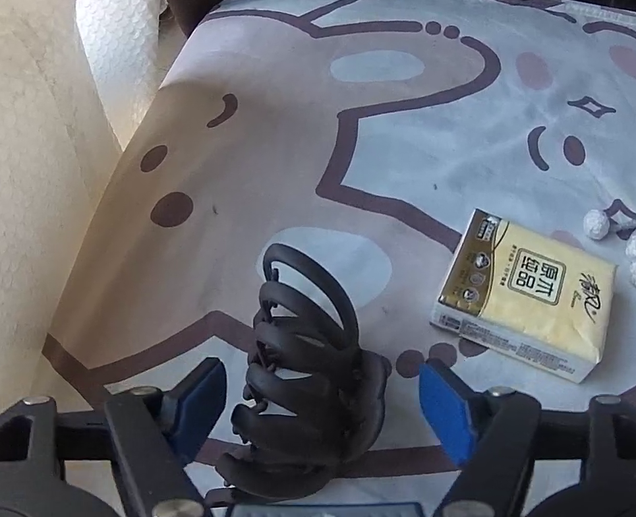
Q: I'm trying to tell which is farther from the camera, the cartoon bear cloth located at [390, 143] or the yellow tissue pack located at [528, 298].
A: cartoon bear cloth
Q: The point at [627, 49] — depth, in cm? Just the number.
A: 32.8
Q: Guess how far the point at [321, 125] is from the lens. Give it in cm. Just the number.
A: 29.2
Q: Need depth of the point at [229, 299] from the camera. Give it in cm. Just the number.
A: 23.0
